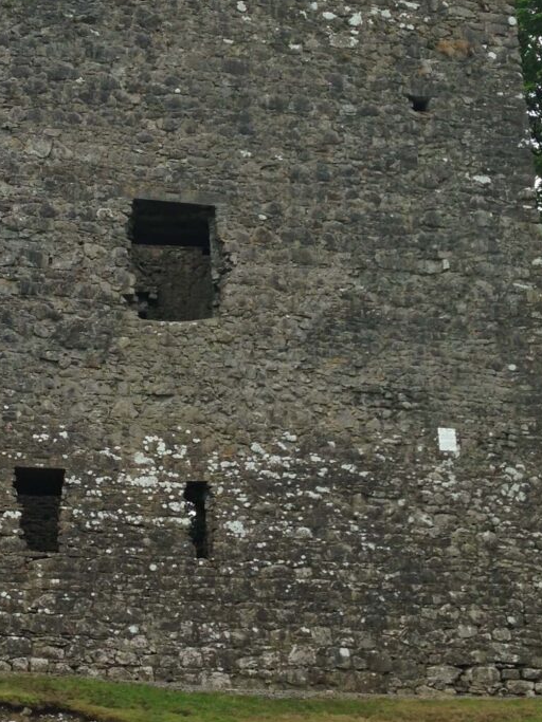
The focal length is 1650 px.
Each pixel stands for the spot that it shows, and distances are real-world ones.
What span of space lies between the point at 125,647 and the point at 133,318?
12.3 ft

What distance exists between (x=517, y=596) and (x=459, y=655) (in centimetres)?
102

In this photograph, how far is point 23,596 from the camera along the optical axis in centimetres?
1670

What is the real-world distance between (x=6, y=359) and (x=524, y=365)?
617 cm

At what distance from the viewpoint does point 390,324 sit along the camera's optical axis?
19.4 meters

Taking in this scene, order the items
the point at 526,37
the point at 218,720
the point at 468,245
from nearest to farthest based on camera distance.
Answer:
1. the point at 218,720
2. the point at 468,245
3. the point at 526,37

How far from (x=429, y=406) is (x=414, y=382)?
33cm

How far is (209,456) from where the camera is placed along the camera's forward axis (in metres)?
18.0

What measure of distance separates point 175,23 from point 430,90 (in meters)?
3.33

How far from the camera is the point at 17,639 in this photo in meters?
16.5

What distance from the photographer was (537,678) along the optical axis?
59.0ft

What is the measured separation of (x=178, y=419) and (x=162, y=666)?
280cm

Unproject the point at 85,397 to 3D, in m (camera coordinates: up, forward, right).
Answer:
(-0.40, 17.85, -2.02)

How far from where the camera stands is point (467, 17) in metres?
21.3

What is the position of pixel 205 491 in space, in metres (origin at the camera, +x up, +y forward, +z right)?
(-1.41, 17.91, -0.71)

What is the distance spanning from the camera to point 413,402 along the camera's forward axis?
19.1 m

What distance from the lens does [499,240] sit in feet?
66.6

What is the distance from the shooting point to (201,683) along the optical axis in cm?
1681

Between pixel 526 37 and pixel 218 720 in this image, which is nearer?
pixel 218 720

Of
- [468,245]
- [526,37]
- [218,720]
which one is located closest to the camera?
[218,720]

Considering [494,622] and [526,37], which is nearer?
[494,622]

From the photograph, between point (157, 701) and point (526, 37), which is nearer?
point (157, 701)

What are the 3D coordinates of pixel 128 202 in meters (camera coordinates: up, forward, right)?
(1.81, 18.75, -1.62)
